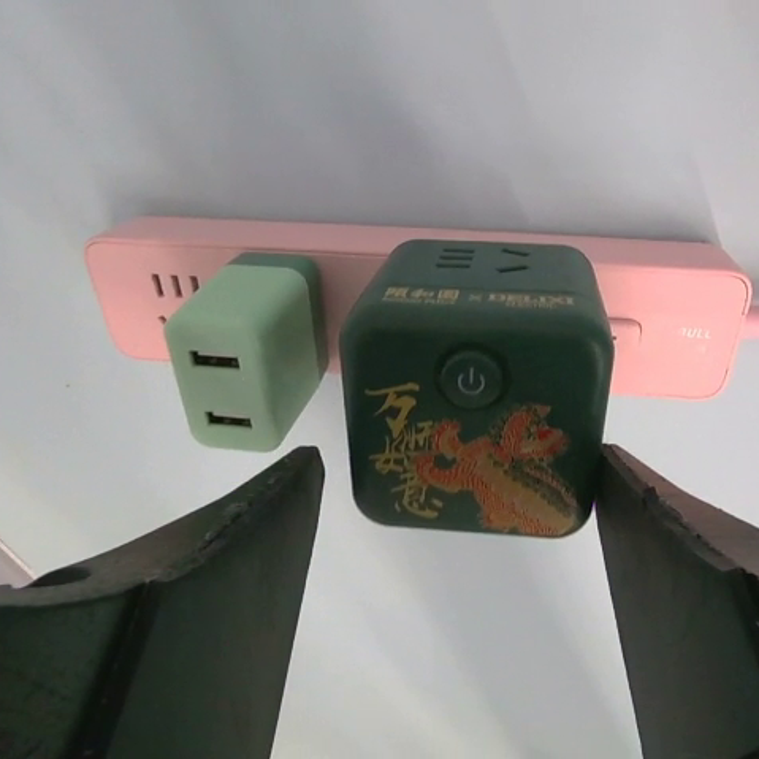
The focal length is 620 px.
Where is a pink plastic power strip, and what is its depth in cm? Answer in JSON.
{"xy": [680, 309], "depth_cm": 19.5}
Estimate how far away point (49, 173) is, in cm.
21.7
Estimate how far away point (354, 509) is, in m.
0.287
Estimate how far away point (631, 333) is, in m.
0.197
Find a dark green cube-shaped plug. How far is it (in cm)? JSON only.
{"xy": [474, 389], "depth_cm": 12.6}
